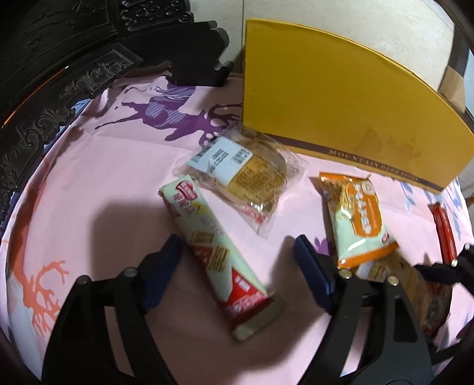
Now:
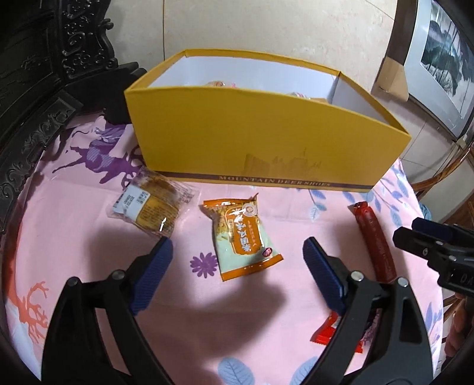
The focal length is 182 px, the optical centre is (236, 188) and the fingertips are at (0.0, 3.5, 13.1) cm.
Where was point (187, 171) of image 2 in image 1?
[295, 137]
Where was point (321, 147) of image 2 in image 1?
[426, 138]
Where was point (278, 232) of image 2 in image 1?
[386, 219]
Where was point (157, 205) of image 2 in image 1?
[262, 170]
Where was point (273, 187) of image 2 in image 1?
[374, 173]
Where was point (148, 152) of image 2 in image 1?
[256, 103]
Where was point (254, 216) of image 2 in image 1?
[374, 195]
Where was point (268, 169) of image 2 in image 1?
[379, 150]
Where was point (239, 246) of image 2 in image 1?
[360, 227]
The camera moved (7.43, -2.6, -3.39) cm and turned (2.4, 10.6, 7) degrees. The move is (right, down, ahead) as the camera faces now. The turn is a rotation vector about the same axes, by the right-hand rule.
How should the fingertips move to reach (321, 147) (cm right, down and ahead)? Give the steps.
In image 1: (426, 138)
Lens distortion: too large to triangulate
Depth ≈ 16.8 cm
Right of the camera ≈ 8.6 cm
Down from the camera ≈ -4.2 cm
Offset = (right, down, depth) - fingertips = (8.6, -4.2, 16.8) - (0.0, 3.5, 13.1) = (8.6, -7.7, 3.7) cm
Between the fingers? no
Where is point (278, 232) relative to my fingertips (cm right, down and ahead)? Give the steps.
In image 1: (386, 219)
Lens distortion: too large to triangulate
Depth ≈ 18.6 cm
Right of the camera = (x - centre x) * depth / focal length = (278 - 236) * 18.6 / 182 = 4.3 cm
Down from the camera = (y - centre y) * depth / focal length = (232 - 188) * 18.6 / 182 = 4.5 cm
Offset = (right, down, depth) - fingertips = (4.3, 4.5, 18.6) - (0.0, 3.5, 13.1) = (4.3, 1.0, 5.5) cm
Between the fingers? no
